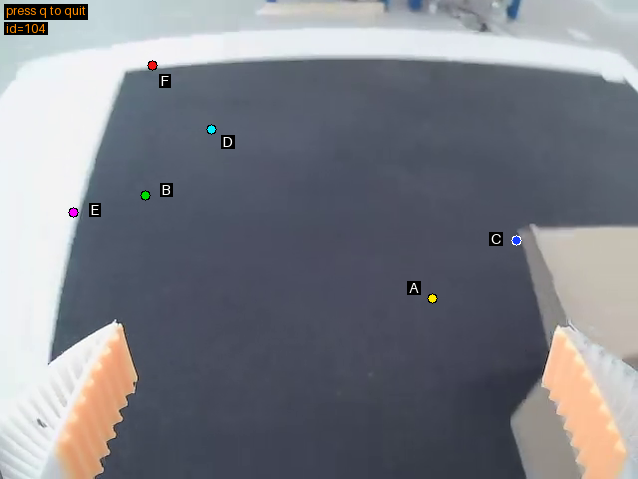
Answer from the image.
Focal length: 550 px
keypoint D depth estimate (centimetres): 69.8
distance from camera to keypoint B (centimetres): 59.9
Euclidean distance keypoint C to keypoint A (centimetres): 14.3
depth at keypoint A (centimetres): 52.9
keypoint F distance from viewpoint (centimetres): 82.2
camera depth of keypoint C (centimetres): 60.0
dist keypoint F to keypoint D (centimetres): 23.9
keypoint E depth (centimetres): 56.9
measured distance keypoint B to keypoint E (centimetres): 9.1
